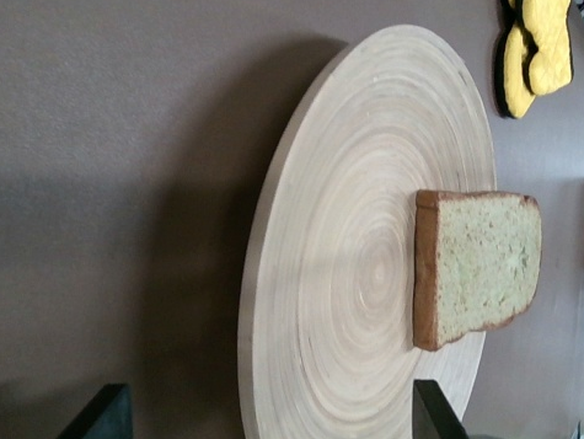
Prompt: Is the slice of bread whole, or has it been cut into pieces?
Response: Whole

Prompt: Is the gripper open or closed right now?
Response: The gripper is open, with a wide gap between its two fingers.

Prompt: If I'm looking through this camera, how far away is pixel [542, 428], in mm?
Response: 837 mm

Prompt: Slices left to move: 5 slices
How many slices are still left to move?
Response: 5 slices

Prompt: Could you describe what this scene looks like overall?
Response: A slice of bread with a brown crust sits on a round, pale wooden plate or board with ring patterns. The plate rests on a plain grey-brown surface and casts a dark shadow. A yellow and black item lies in the top right corner, and two dark gripper fingertips show along the bottom edge.

